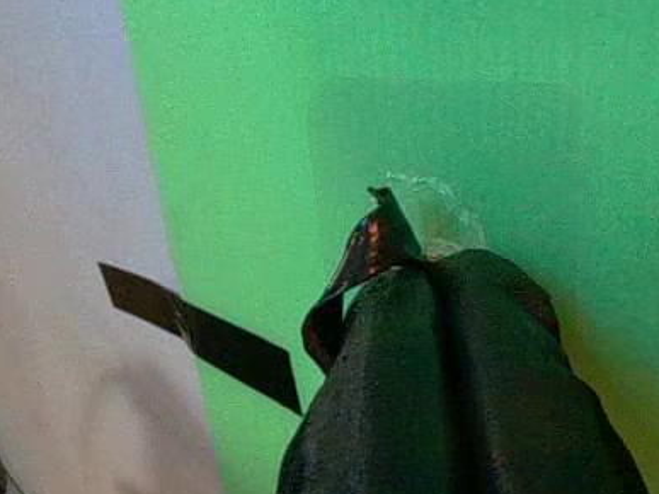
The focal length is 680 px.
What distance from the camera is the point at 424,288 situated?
0.267 feet

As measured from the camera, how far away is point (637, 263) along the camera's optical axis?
0.281 ft

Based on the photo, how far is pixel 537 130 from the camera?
90mm

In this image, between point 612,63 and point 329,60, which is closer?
point 612,63

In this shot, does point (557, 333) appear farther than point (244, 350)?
No

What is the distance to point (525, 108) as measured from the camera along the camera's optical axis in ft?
0.30

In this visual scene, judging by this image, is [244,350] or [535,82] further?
[244,350]

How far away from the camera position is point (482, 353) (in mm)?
67

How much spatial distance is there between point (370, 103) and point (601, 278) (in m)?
0.05

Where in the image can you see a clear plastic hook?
(435, 206)

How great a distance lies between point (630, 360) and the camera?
90mm

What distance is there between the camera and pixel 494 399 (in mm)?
62

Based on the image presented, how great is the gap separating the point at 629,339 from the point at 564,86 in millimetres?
36

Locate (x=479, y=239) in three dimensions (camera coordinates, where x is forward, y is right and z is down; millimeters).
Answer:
(103, 23, -1)

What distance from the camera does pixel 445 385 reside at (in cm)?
6.6

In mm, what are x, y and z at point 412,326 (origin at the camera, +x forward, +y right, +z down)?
(74, 9, 9)

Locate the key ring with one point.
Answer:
(365, 241)
